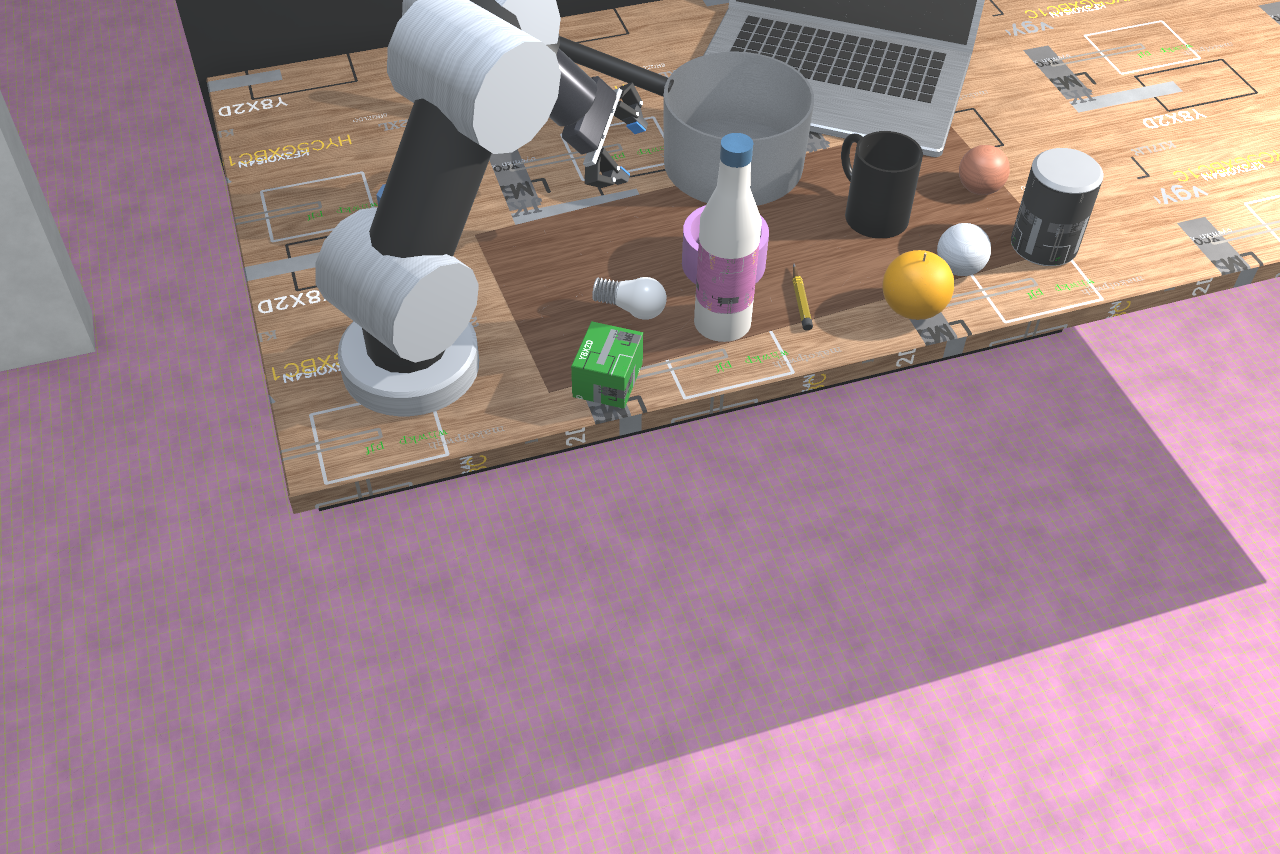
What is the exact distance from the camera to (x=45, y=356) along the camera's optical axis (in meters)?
2.57

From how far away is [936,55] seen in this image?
171.0 cm

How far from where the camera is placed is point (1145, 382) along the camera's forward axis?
8.480ft

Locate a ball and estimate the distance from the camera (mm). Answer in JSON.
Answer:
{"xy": [964, 249], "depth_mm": 1418}

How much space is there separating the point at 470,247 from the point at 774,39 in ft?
1.75

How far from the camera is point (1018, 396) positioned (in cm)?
255.7

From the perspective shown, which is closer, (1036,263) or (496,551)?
(1036,263)

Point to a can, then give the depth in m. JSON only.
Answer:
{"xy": [1056, 206], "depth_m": 1.406}

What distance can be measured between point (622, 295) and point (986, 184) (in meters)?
0.45

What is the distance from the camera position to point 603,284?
139.6 cm

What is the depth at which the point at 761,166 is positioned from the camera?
1.49 meters

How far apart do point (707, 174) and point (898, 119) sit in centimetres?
28.0

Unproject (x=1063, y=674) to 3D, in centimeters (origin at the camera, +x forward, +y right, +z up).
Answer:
(216.2, 68.4, -39.9)

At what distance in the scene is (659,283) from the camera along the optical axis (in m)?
1.39

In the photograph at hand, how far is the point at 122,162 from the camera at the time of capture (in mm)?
2988

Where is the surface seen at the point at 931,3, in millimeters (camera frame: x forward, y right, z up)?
(1698, 370, 537)

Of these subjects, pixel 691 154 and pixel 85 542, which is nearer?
pixel 691 154

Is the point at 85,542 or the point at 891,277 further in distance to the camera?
the point at 85,542

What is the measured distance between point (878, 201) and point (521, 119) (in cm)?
45.5
